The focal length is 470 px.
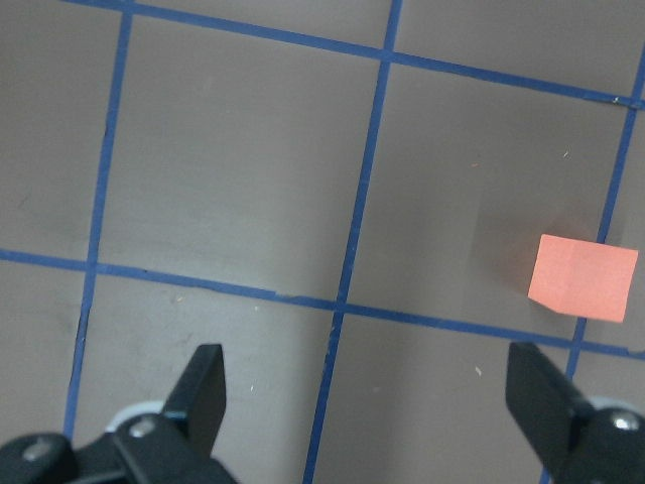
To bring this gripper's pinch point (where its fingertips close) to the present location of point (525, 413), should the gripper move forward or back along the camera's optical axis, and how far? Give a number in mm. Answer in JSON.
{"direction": "back", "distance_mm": 29}

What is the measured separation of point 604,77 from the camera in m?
0.447

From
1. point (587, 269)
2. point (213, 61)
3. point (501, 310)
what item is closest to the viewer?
point (587, 269)

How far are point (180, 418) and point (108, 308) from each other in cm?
38.8

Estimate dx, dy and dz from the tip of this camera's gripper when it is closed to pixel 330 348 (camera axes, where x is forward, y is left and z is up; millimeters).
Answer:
(305, 12, -68)

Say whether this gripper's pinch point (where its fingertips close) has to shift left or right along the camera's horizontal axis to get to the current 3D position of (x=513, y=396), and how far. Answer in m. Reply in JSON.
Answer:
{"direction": "right", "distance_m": 0.042}

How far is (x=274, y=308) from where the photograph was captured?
458 millimetres

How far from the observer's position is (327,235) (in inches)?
17.85

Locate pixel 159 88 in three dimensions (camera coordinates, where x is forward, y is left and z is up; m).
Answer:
(0.435, 0.158, 0.140)

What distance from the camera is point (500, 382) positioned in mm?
474

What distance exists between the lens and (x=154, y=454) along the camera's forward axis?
9.0 centimetres

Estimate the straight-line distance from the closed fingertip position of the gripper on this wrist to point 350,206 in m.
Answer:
0.301

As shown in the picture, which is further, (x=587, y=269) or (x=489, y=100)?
(x=489, y=100)

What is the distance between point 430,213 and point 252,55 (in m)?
0.223

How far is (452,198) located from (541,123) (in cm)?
11.1

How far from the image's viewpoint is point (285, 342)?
18.20 inches

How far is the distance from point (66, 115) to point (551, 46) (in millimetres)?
458

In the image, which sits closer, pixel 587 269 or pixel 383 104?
pixel 587 269

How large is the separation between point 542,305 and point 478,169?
15.0cm

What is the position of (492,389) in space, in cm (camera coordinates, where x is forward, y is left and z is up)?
(47.5, -16.3, -15.1)

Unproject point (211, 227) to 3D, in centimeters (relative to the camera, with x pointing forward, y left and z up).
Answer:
(44.9, 11.4, 1.2)

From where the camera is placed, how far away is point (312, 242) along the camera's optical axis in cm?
45.4

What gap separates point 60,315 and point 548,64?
52.2 cm

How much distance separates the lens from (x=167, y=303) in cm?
45.4

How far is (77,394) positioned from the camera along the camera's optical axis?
45.9 centimetres

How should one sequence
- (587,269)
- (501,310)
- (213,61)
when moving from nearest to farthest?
1. (587,269)
2. (213,61)
3. (501,310)

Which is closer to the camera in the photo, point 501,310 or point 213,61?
point 213,61
